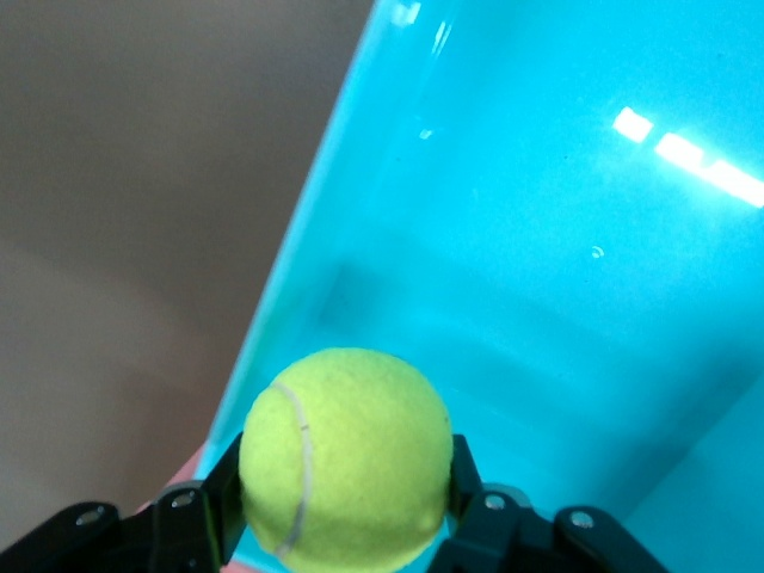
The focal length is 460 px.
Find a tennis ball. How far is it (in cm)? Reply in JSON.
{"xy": [346, 453], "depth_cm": 11.9}
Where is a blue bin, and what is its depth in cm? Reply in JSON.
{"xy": [529, 221], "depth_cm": 23.0}
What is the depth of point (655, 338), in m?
0.24
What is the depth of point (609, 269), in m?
0.23
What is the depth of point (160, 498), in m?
0.12
